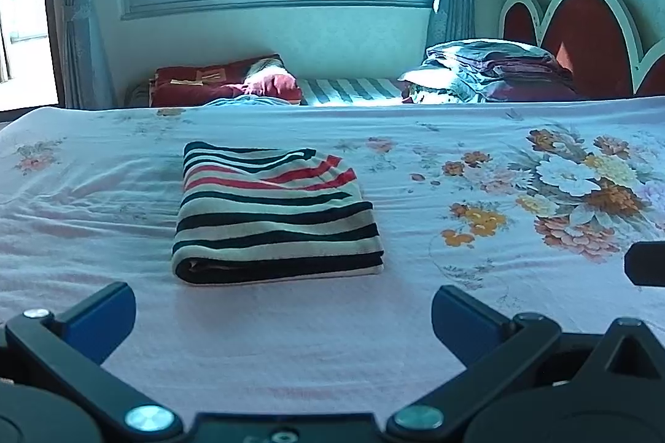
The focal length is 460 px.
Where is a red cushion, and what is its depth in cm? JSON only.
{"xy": [182, 85], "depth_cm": 185.5}
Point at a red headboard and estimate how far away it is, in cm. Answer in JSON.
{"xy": [588, 27], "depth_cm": 156.0}
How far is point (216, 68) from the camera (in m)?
2.155
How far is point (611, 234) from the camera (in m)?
0.519
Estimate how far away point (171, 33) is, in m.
2.184
